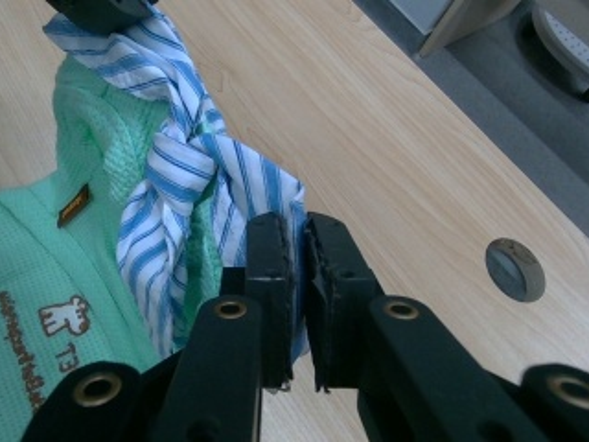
**What is the distance between the grey plug seen at <516, 269> and the surface at <424, 249>, measured point to point (centimeters)? Use a full sentence.**
The grey plug seen at <516, 269> and the surface at <424, 249> sit about 7.7 centimetres from each other.

**What is the distance between the surface at <328, 120> and the surface at <391, 288>, measured point to point (centimeters)? Use a full sentence.**
The surface at <328, 120> and the surface at <391, 288> sit about 13.7 centimetres from each other.

**What is the distance between the surface at <83, 348> and the surface at <52, 262>, measured point to point (centimeters)? Use a full sentence.**
The surface at <83, 348> and the surface at <52, 262> sit about 5.1 centimetres from each other.

